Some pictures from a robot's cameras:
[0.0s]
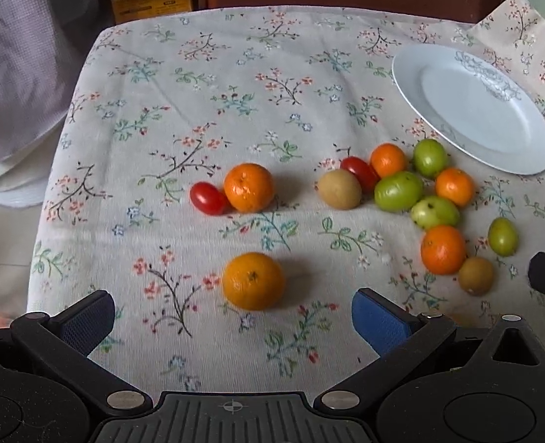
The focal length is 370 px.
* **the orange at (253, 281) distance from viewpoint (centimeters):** 19.5
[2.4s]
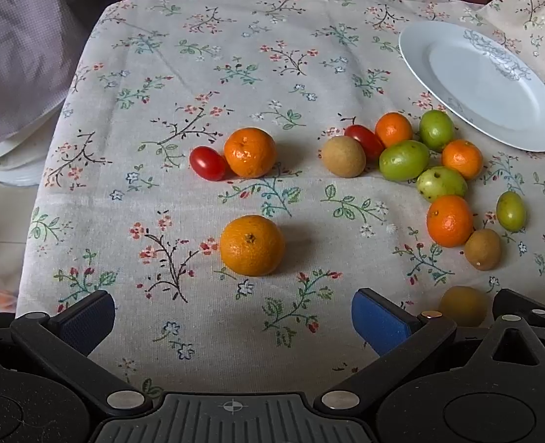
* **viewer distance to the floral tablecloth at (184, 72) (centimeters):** 30.0
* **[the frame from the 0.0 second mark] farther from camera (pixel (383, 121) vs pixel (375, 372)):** pixel (383, 121)
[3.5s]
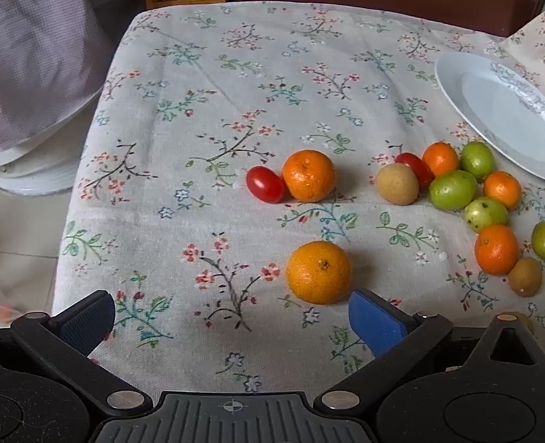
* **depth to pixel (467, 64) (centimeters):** 36.7
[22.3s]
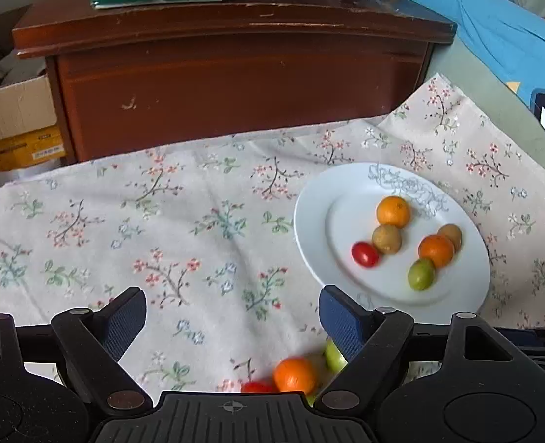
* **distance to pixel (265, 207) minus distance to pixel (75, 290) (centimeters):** 9.0
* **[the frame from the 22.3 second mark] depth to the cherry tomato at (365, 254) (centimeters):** 30.5
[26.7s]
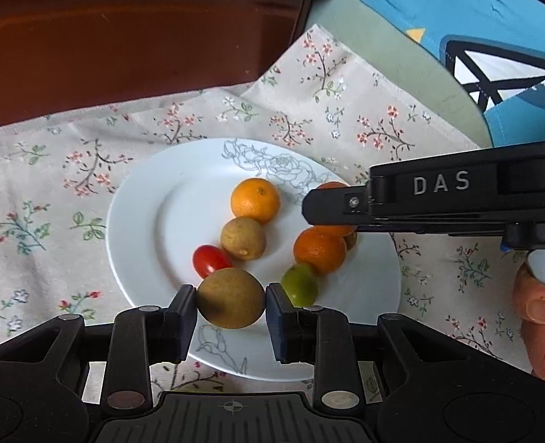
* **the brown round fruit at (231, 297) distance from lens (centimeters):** 14.4
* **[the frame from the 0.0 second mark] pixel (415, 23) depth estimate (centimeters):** 43.2
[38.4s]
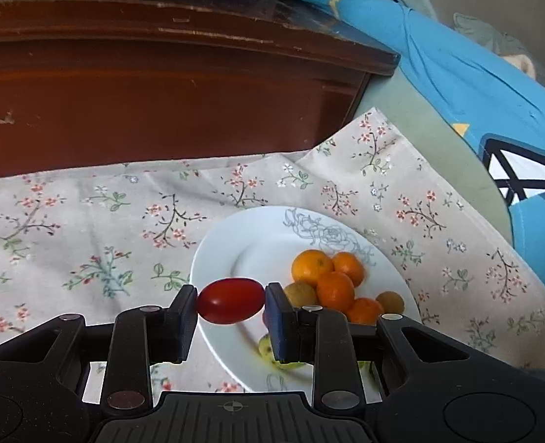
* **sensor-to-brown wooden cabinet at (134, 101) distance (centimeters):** 27.7
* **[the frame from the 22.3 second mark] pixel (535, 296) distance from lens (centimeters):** 31.6
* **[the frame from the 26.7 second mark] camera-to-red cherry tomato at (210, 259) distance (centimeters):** 20.9
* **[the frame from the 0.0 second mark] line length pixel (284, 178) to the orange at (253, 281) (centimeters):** 10.1
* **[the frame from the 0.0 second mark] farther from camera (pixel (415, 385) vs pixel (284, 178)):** pixel (284, 178)
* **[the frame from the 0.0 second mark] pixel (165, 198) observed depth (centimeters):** 25.1
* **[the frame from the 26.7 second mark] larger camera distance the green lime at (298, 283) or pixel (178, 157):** pixel (178, 157)
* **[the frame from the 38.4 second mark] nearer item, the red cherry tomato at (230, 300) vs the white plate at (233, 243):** red cherry tomato
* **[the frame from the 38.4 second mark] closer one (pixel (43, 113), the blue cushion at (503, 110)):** pixel (43, 113)
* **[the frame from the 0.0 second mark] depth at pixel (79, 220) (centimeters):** 23.1
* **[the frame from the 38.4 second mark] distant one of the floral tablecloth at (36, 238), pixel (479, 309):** pixel (479, 309)
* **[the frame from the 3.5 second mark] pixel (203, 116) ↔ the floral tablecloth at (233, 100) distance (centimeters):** 3.1
